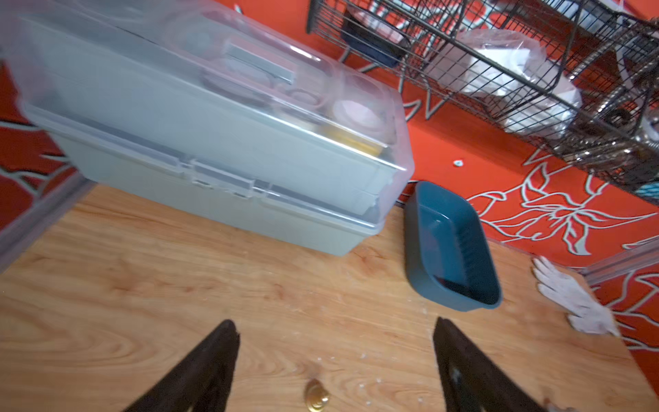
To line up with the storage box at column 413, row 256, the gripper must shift right.
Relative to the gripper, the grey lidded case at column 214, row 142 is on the left.
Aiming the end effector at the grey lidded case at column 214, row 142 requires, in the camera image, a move up.
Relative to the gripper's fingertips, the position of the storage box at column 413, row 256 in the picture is higher.
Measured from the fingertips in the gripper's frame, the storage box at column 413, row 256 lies 14.4 cm to the right, 18.1 cm down and 26.1 cm forward.
